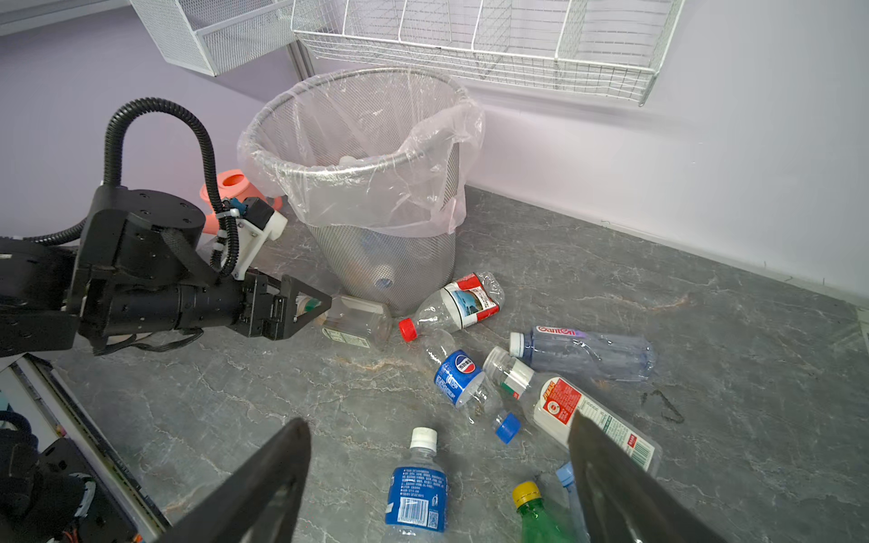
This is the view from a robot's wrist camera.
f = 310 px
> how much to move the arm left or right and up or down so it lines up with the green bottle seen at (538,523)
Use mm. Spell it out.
One hundred five millimetres right, two hundred eighty millimetres down
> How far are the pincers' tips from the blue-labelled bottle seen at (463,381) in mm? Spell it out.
Three hundred four millimetres
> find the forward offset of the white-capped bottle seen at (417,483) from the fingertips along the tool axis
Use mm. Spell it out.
One hundred twenty-five millimetres
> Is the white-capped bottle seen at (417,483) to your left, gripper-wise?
Yes
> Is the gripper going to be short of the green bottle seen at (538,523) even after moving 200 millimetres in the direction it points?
No
